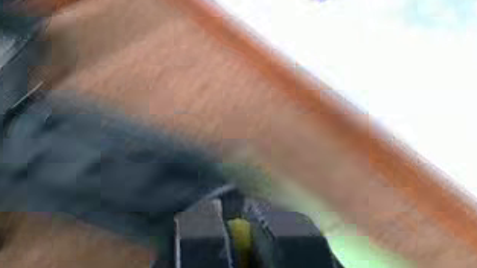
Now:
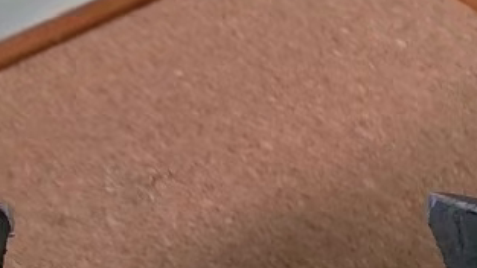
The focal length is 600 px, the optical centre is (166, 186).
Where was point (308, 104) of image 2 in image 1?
hidden
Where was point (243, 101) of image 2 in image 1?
hidden
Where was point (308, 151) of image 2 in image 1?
hidden
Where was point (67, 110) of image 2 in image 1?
out of view
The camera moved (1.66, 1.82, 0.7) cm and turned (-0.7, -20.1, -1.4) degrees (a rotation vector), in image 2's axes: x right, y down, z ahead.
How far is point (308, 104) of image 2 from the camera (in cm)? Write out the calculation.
Same point in image 1: hidden, so can't triangulate
Depth by eye ≈ 22.9 cm
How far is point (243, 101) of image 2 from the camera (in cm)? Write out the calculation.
Same point in image 1: hidden, so can't triangulate
Depth by eye ≈ 23.6 cm
